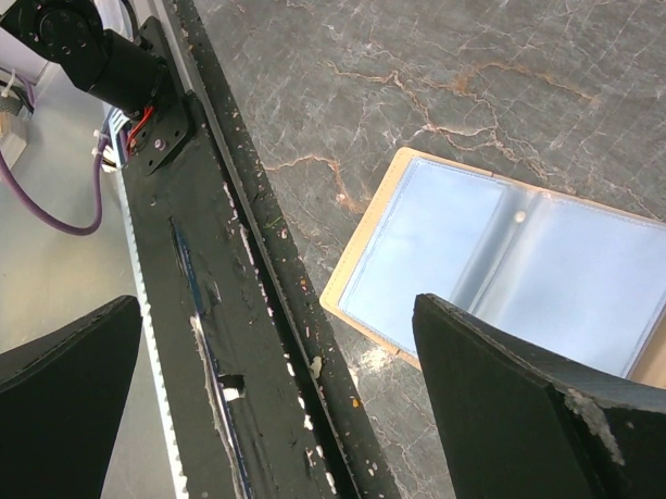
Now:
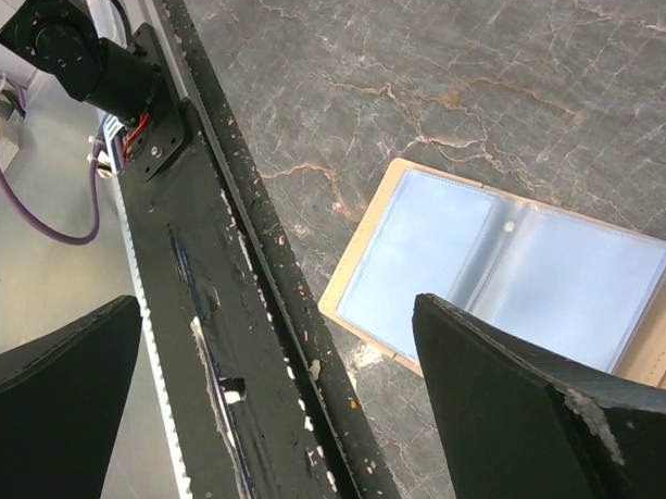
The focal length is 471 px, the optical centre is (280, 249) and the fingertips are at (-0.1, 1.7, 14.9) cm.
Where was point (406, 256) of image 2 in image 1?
[411, 249]
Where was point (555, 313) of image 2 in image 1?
[569, 307]
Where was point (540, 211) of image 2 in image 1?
[553, 200]
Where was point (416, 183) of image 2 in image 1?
[423, 172]
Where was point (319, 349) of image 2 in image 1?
[321, 346]
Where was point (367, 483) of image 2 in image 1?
[368, 485]
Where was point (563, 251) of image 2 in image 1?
[577, 242]
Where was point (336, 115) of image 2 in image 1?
[341, 105]
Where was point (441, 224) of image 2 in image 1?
[448, 215]
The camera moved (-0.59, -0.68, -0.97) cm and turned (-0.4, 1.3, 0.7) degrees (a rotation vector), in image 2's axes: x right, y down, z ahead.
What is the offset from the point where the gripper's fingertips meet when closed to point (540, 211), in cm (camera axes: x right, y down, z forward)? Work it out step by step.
Match in image 1: (553, 200)
Lens distortion: small
With the camera's turn undone = (553, 200) rotated by (0.4, -1.3, -0.7) degrees = (538, 194)
Disparity in y = 194 - 211 = -17 px
Pixels from centre = 194 - 249 = -55 px
Depth = (focal length · move down - pixels from centre · move ahead) / disparity = (471 · (-0.68) - (-55) · (-0.97)) / (-17) = (-320.28 - 53.35) / (-17) = -373.63 / (-17) = 22.0 cm
Right of the camera = (x - centre x) · depth / focal length = (540 - 280) · 22.0 / 471 = 12.1 cm
Down from the camera = (y - centre y) · depth / focal length = (211 - 249) · 22.0 / 471 = -1.8 cm
From the fingertips = (right, down, depth) - fingertips = (12.1, -1.8, 22.0) - (-0.1, 1.7, 14.9) = (12.2, -3.5, 7.1) cm
Between the fingers? no
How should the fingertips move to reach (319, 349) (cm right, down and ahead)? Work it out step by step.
Match in image 1: (321, 346)
Lens distortion: small
With the camera's turn undone = (321, 346) rotated by (0.4, -1.3, -0.7) degrees = (311, 342)
Disparity in x = 311 - 319 = -8 px, too small to triangulate
Depth by eye ≈ 29.8 cm
Right of the camera = (x - centre x) · depth / focal length = (319 - 280) · 29.8 / 471 = 2.5 cm
Down from the camera = (y - centre y) · depth / focal length = (349 - 249) · 29.8 / 471 = 6.3 cm
From the fingertips = (right, down, depth) - fingertips = (2.5, 6.3, 29.8) - (-0.1, 1.7, 14.9) = (2.6, 4.6, 14.9) cm
Between the fingers? no
